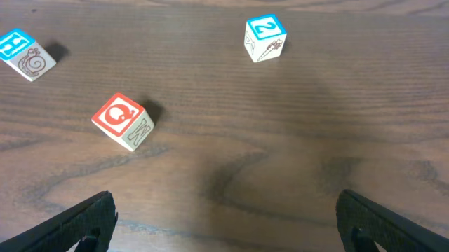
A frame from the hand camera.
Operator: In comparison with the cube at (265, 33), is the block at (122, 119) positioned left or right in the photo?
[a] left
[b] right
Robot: a
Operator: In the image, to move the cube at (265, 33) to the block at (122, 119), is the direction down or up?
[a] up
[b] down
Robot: b
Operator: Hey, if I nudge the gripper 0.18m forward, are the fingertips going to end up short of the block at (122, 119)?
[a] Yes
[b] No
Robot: b
